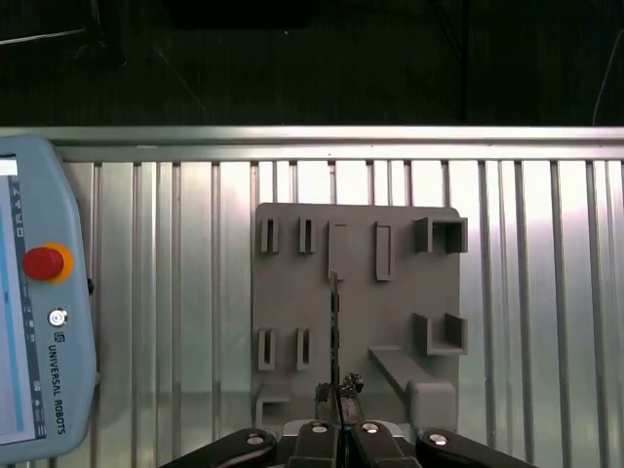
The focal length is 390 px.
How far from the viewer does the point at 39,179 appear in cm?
34.8

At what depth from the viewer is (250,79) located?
1.187 m

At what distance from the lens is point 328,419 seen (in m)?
0.140

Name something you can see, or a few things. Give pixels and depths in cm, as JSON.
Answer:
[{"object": "floor", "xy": [292, 58], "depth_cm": 119.5}]

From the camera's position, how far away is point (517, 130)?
405mm

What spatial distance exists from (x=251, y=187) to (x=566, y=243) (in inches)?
13.20

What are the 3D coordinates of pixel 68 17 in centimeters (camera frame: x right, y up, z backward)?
(-74.5, 67.7, -116.7)

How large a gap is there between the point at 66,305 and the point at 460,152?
410 mm

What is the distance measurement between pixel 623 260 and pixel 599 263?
27 millimetres

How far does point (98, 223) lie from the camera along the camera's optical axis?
386 millimetres

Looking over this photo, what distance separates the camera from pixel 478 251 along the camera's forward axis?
398 millimetres

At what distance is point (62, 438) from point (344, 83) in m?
1.131

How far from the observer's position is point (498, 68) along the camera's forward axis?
1.233 metres

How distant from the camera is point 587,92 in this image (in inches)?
49.10

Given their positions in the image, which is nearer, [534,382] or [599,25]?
[534,382]

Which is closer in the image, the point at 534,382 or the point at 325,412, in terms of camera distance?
the point at 325,412

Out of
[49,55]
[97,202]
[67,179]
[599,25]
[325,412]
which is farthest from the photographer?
[599,25]

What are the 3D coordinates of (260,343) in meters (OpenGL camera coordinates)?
(-0.048, -0.099, -0.364)
